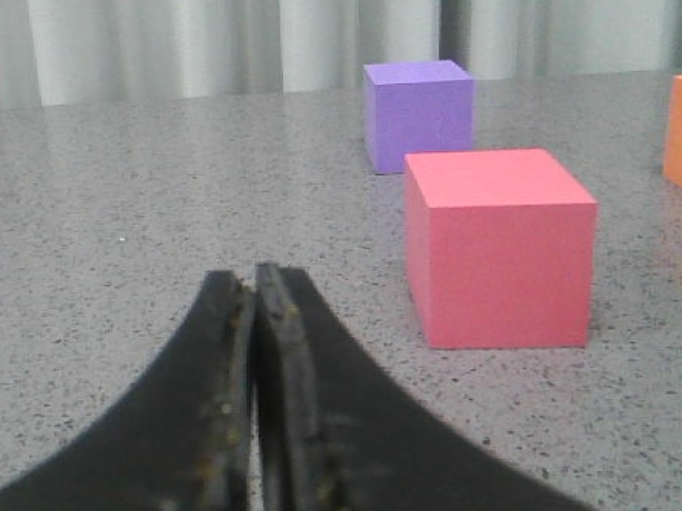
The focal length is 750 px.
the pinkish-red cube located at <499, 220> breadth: 7.3 cm.
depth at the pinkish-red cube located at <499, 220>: 27.7 cm.
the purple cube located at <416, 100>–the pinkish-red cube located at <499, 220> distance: 20.1 cm.
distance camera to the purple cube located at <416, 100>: 47.0 cm.
